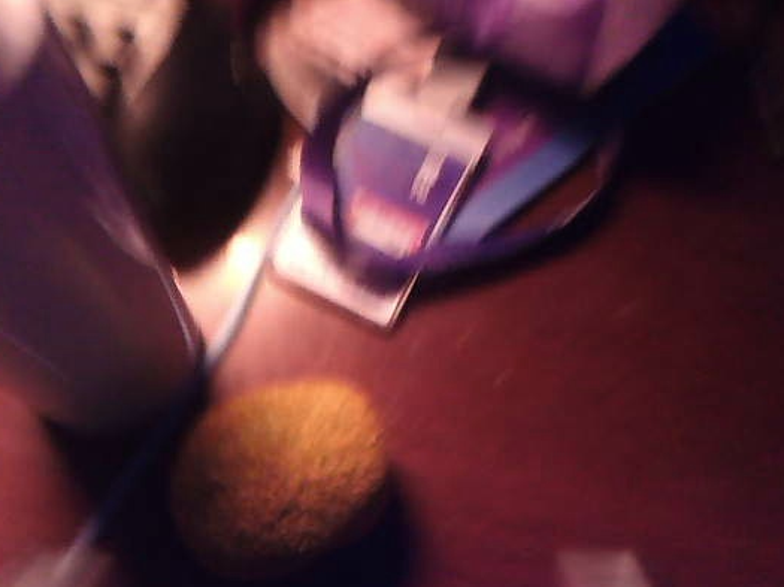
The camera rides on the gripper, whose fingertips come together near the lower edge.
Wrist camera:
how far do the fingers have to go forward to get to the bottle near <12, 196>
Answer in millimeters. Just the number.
60
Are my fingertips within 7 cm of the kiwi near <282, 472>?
nope
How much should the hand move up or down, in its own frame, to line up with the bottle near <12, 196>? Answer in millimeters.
up 30
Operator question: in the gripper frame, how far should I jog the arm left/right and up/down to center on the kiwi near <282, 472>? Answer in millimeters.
left 26 and down 69
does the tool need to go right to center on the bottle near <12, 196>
nope
